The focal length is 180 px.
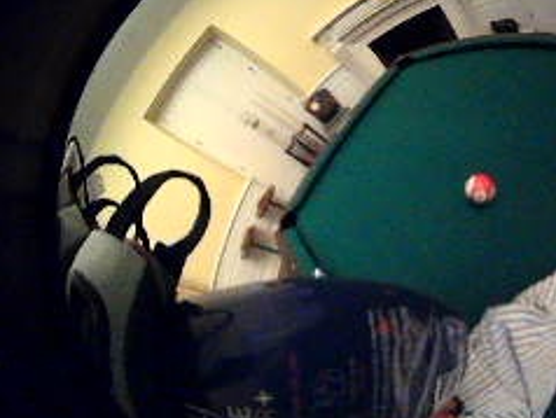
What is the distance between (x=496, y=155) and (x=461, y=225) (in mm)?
183

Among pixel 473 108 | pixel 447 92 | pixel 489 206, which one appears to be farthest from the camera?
pixel 447 92

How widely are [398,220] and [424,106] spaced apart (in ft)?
1.45

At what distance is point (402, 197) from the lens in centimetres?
36.4

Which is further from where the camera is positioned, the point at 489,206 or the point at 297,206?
the point at 297,206

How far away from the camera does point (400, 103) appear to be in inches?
20.59

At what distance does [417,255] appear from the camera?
0.27 meters

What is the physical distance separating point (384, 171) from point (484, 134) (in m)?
0.31

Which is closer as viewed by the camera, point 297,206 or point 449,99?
point 449,99

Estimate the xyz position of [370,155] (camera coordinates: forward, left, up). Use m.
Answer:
(0.557, -0.318, 0.198)

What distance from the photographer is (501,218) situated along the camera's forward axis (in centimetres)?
13.5

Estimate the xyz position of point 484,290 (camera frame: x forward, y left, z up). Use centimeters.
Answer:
(12.7, -30.1, -13.8)

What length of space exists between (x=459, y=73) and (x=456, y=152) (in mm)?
421

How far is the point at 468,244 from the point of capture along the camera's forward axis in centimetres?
18.3

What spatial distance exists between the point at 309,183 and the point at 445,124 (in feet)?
1.93

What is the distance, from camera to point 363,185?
1.715 ft

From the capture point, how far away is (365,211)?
0.47 meters

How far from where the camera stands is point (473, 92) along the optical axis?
232 millimetres

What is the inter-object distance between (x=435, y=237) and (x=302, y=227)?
0.55 metres

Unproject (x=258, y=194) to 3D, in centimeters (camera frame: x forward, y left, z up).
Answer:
(267.5, 29.6, 20.2)

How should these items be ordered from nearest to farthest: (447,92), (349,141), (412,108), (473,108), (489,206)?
(489,206), (473,108), (447,92), (412,108), (349,141)

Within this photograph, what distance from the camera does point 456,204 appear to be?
8.97 inches

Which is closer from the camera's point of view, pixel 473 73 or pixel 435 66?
pixel 473 73
